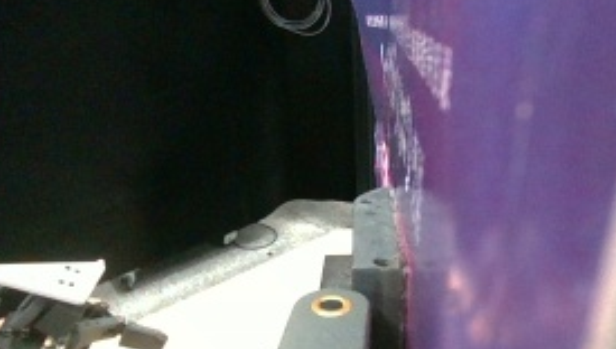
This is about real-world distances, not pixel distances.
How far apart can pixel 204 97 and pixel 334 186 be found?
60.8cm

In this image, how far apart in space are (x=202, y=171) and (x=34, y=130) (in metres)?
0.497

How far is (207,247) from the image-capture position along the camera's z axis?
194.7 cm

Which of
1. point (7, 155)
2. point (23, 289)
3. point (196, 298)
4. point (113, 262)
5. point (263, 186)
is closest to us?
point (23, 289)

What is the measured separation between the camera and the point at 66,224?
1.453 meters

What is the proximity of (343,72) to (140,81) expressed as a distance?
0.656m

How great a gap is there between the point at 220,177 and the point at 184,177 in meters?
0.130

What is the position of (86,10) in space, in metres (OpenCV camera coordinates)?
(-0.541, -0.407, 1.304)

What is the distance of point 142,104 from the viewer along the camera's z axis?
4.830 ft

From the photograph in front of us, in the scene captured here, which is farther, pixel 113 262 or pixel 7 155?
pixel 113 262

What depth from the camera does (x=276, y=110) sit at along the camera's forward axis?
1.753 m

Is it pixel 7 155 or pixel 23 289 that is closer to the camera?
pixel 23 289

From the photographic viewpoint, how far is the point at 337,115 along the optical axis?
5.829 feet

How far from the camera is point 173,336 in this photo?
58.3cm

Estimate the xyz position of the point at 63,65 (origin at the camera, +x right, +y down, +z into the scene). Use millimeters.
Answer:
(-600, -269, 1312)

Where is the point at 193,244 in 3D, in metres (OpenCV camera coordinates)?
(-0.392, 0.249, 1.761)

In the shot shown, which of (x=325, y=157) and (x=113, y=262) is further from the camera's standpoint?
(x=325, y=157)

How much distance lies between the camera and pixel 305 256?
0.721m

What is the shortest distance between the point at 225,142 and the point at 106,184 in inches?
15.27

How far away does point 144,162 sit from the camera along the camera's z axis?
1535 mm

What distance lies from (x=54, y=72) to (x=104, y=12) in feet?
0.642

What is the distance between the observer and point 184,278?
1755mm

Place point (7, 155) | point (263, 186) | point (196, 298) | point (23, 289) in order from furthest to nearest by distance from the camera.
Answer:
1. point (263, 186)
2. point (7, 155)
3. point (196, 298)
4. point (23, 289)
